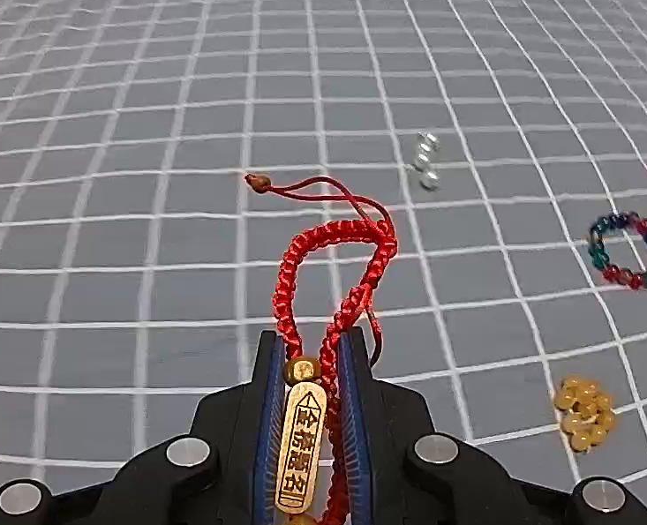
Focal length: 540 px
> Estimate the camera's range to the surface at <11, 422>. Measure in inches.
Maybe 8.8 inches.
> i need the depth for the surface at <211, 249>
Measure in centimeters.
The camera is 29.7 centimeters from the surface at <211, 249>.
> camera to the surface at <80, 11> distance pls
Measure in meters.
About 0.476 meters.
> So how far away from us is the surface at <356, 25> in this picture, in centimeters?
Approximately 46.7 centimeters.
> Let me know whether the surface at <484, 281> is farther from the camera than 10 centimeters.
Yes.
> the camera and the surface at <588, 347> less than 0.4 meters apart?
Yes.
